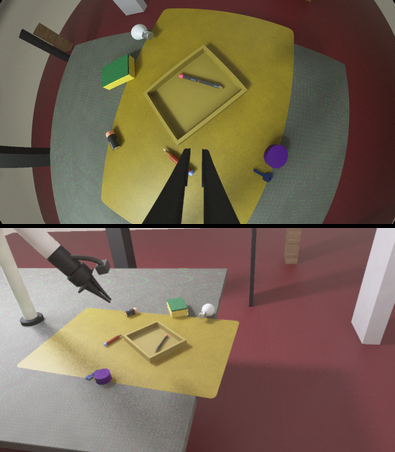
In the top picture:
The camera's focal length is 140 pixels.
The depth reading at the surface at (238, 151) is 0.280 metres.
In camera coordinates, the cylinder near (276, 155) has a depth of 0.241 metres.
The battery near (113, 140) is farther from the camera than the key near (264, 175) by 0.060 metres.
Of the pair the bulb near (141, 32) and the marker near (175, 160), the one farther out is the bulb.
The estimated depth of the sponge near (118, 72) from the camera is 0.331 metres.
